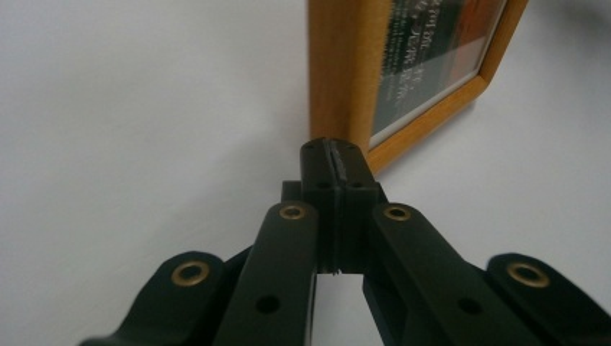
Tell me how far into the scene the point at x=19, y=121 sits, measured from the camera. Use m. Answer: 0.113
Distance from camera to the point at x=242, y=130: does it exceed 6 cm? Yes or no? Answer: Yes
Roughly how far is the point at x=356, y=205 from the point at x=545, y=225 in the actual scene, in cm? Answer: 13.6
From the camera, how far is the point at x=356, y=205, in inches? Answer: 3.1
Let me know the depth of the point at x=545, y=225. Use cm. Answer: 15.8
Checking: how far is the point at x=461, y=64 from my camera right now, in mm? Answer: 145
